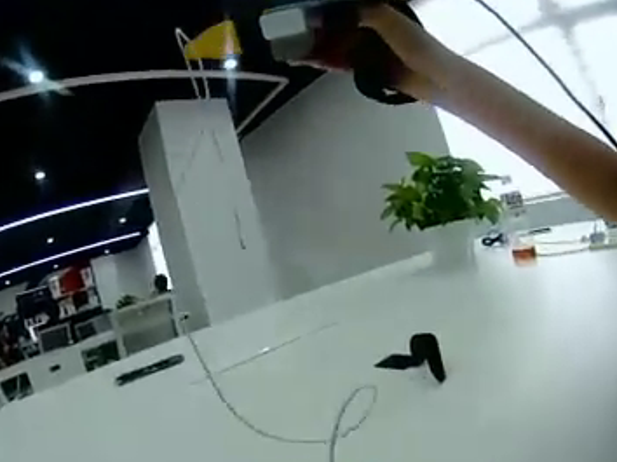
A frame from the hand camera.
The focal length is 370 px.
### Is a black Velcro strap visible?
yes

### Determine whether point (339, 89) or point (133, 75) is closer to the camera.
point (133, 75)

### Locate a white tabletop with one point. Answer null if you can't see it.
(562, 396)

